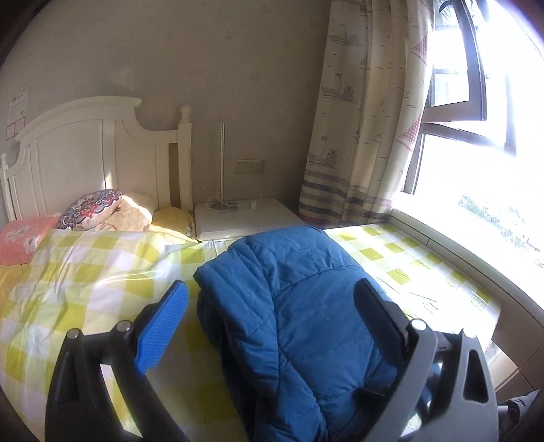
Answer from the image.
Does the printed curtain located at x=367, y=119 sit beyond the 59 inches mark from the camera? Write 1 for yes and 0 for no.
0
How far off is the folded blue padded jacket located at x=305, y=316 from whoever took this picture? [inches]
8.4
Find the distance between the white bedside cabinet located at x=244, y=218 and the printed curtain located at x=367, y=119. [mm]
737
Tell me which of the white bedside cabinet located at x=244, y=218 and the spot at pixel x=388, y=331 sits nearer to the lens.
spot at pixel x=388, y=331
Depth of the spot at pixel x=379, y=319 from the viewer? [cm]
7.9
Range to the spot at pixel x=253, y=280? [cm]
23.7
